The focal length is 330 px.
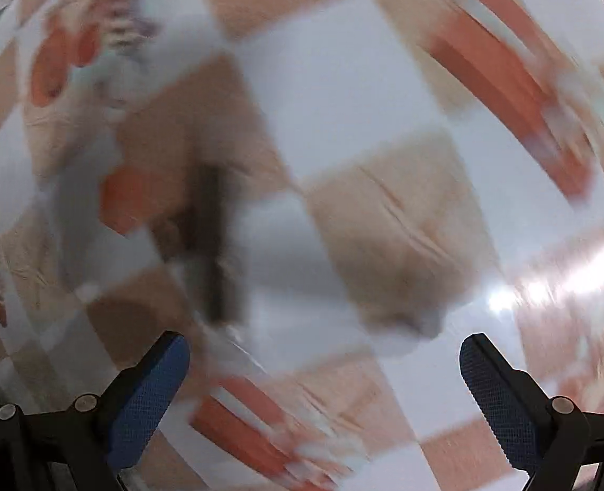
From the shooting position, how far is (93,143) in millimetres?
125

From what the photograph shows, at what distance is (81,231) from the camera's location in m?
0.133

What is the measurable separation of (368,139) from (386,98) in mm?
17

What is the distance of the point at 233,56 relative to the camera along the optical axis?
4.35 inches

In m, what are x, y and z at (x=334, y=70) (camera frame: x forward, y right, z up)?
(0.107, 0.011, 0.064)

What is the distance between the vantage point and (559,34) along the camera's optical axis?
86 millimetres

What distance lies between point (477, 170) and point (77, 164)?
6.97 inches

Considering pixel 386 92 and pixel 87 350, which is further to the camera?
pixel 87 350

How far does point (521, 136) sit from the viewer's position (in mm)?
101

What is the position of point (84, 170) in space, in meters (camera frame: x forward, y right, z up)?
(0.128, -0.104, 0.035)

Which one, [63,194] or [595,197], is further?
[63,194]

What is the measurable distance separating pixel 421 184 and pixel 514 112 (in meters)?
0.051

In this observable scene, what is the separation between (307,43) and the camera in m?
0.106

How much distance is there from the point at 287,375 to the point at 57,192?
0.146 metres

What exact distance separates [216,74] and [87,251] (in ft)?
0.335

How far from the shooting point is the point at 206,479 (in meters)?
0.155

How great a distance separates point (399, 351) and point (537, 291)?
66 mm

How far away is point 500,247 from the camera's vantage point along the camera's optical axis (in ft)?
0.364

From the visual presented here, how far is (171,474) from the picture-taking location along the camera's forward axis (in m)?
0.159

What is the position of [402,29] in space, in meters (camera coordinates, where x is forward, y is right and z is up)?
(0.100, 0.037, 0.082)

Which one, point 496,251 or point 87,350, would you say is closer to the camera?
point 496,251
